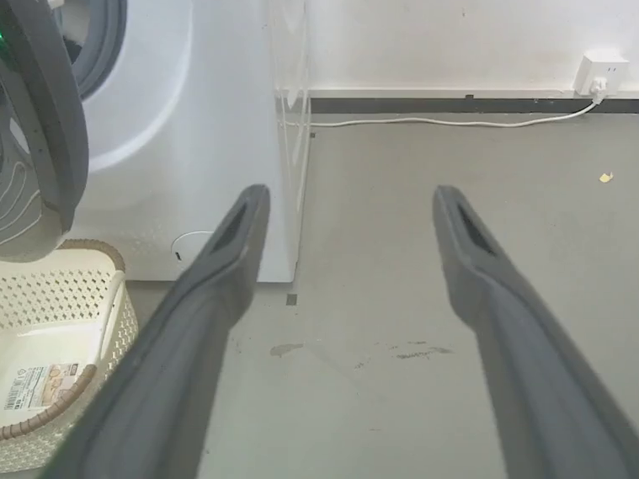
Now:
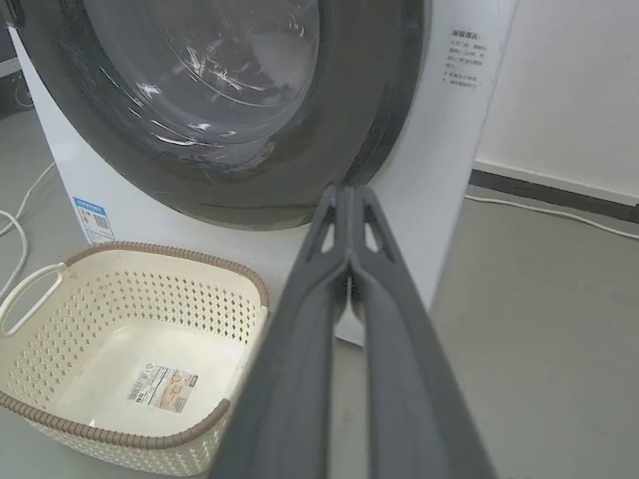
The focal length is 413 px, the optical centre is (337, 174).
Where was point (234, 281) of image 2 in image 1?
[85, 258]
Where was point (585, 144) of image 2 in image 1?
[411, 51]
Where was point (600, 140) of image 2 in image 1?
[423, 44]
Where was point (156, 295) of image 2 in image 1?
[7, 299]
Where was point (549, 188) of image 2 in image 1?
[392, 99]
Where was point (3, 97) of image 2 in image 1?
out of view
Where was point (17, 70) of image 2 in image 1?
out of view
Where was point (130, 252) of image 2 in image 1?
out of view
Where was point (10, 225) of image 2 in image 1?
out of view
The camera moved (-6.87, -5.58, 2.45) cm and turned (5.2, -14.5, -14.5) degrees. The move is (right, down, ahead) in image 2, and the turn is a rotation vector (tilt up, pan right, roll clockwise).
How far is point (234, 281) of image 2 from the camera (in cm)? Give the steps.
Match in image 1: (85, 258)
Lens distortion: small
With the camera's turn undone = (85, 258) rotated by (-5.2, 14.5, 14.5) degrees = (193, 238)
Disparity in y = 238 - 281 = -43 px
Pixels from centre = 238 - 174 = 64 px
Depth = (focal length * move down - pixels from centre * move ahead) / disparity = (413 * (-5.58) - 64 * 2.45) / (-43) = (-2304.54 - 156.8) / (-43) = -2461.34 / (-43) = 57.2 cm
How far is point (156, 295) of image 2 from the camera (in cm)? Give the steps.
Match in image 1: (7, 299)
Lens distortion: too large to triangulate
Estimated depth ~ 62.4 cm
